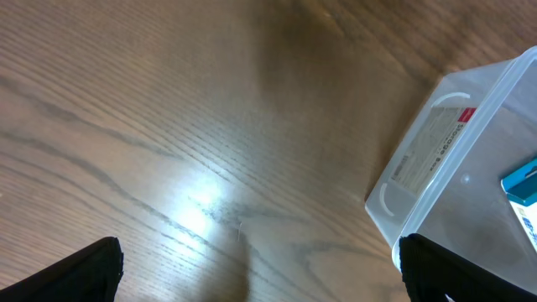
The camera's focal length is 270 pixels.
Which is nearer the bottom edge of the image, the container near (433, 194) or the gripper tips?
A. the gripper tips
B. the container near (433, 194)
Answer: A. the gripper tips
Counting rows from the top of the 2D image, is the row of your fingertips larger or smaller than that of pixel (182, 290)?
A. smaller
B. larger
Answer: A. smaller
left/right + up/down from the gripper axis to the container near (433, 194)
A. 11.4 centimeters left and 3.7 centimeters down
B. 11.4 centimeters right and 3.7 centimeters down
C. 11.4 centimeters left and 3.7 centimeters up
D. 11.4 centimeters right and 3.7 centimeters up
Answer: B. 11.4 centimeters right and 3.7 centimeters down
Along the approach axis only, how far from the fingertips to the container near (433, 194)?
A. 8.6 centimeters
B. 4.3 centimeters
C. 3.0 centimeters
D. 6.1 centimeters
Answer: A. 8.6 centimeters
